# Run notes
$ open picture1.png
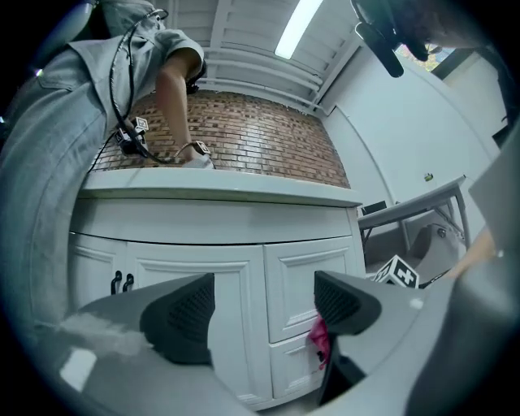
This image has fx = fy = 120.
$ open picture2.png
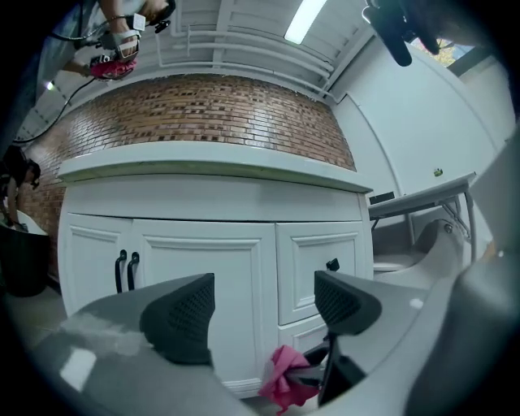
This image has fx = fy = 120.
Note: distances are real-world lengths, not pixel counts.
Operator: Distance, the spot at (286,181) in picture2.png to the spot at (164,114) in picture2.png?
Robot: I get 121.9 cm.
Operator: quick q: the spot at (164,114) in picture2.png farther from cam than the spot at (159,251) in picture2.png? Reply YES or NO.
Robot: YES.
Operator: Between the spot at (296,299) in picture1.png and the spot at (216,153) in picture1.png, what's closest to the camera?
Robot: The spot at (296,299) in picture1.png, by the look of it.
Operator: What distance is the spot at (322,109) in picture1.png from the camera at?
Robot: Its depth is about 148.2 cm.
